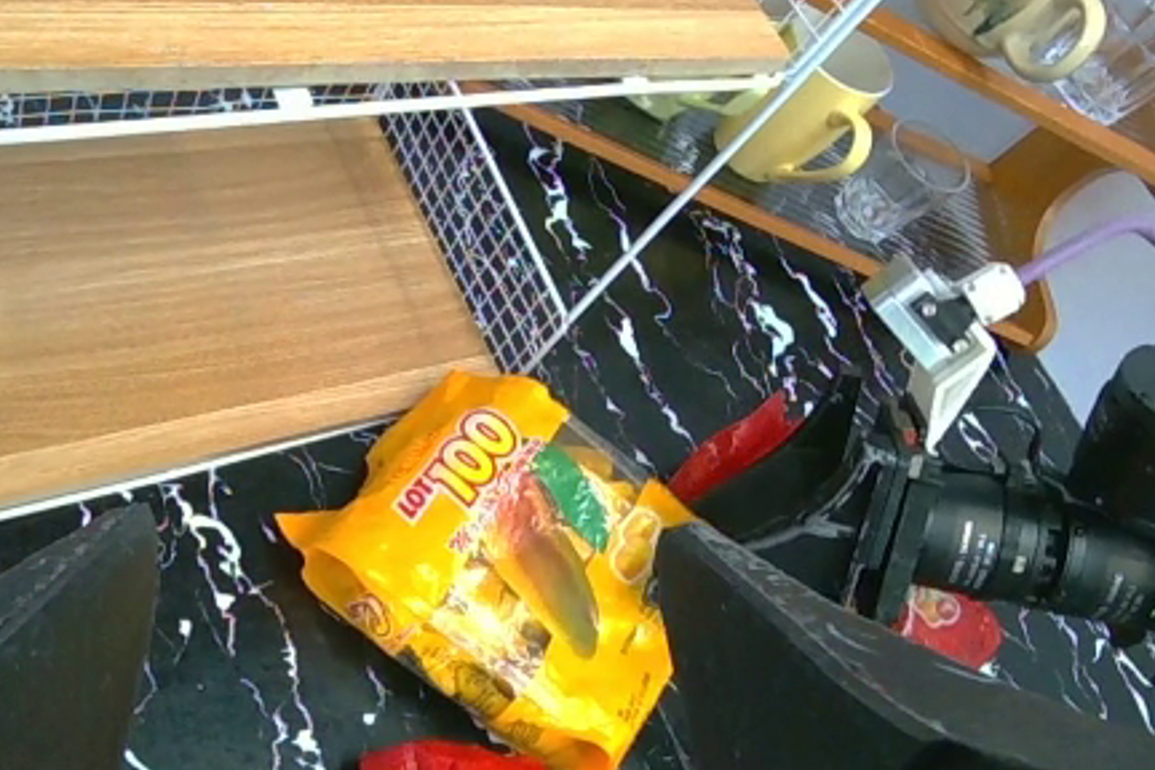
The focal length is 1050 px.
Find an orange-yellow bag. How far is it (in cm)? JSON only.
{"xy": [490, 554], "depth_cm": 44.7}
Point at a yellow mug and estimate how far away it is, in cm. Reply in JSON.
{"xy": [835, 100], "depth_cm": 65.2}
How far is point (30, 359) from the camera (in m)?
0.464
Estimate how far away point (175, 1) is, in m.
0.271
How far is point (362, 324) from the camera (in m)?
0.546
